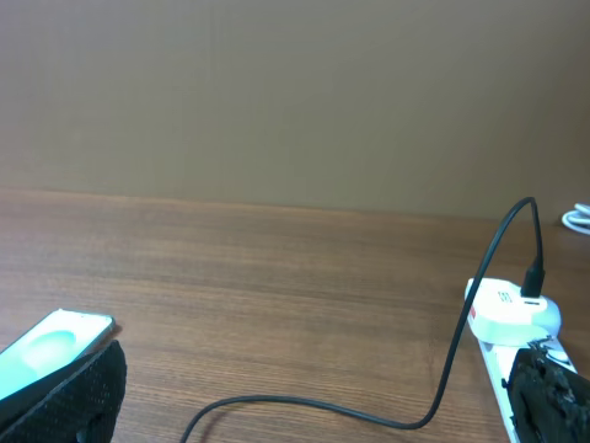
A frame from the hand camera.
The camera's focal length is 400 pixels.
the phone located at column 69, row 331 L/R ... Left
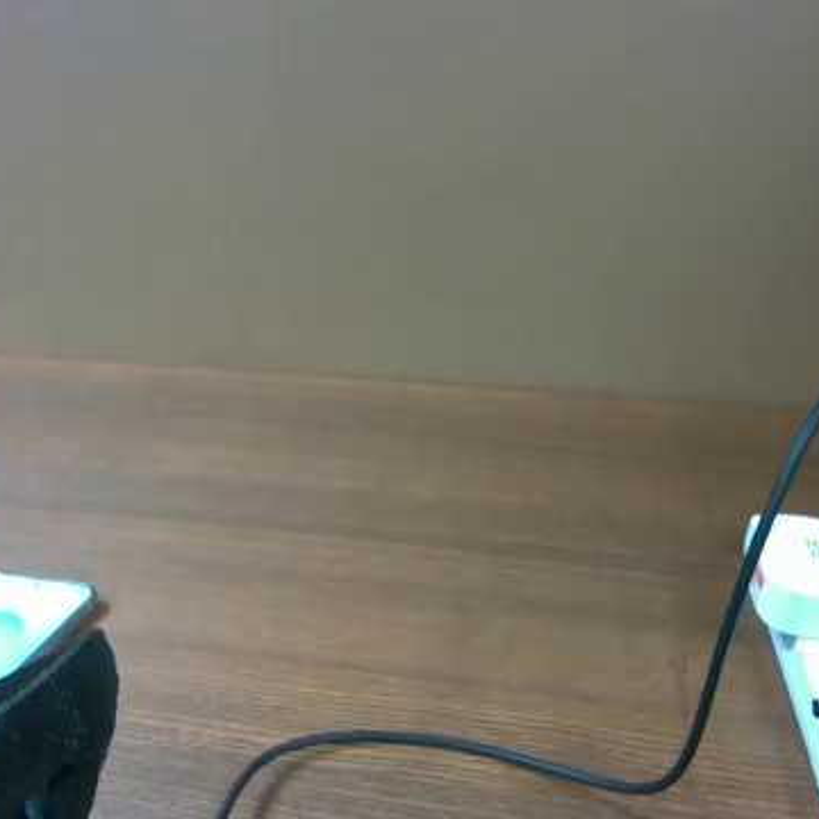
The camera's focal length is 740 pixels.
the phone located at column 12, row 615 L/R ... Left
